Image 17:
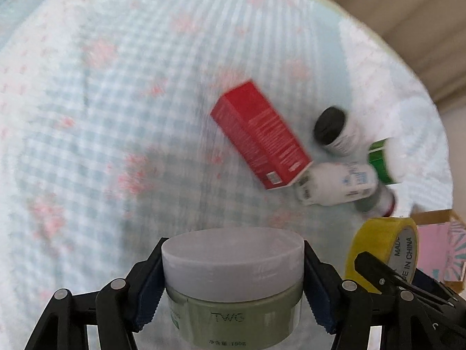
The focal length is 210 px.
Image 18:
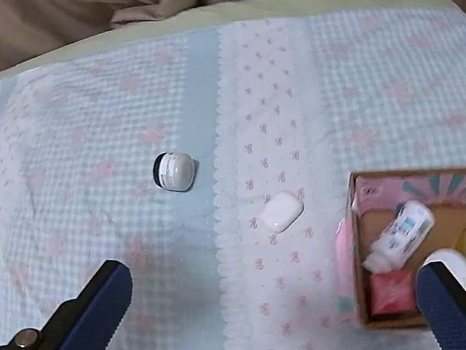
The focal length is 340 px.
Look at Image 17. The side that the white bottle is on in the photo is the right.
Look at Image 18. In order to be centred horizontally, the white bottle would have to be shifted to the left.
